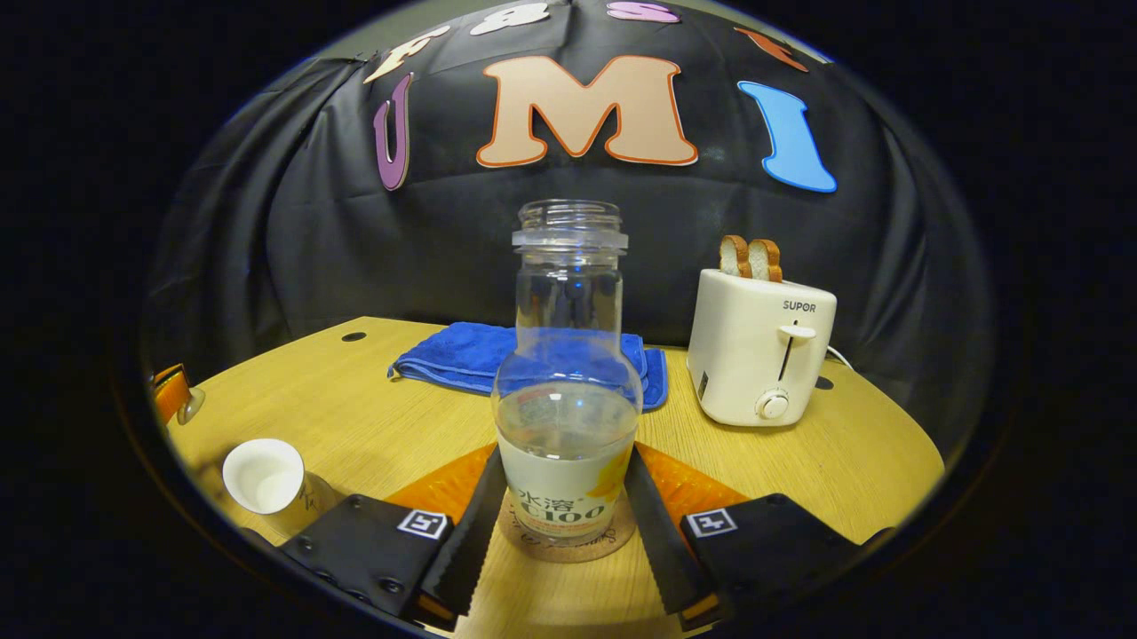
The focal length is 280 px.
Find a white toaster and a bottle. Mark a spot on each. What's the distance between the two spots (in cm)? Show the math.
White toaster: at (764, 320), depth ≈ 19.7 cm
Bottle: at (566, 398), depth ≈ 9.3 cm
Offset across the image ≈ 16.6 cm
Depth offset = 19.7 − 9.3 = 10.4 cm
Straight-line distance = √(offset across the image² + depth offset²) = √(16.6² + 10.4²) = 19.6 cm
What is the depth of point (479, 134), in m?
0.384
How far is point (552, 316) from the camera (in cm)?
9.3
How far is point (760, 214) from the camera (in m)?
0.338
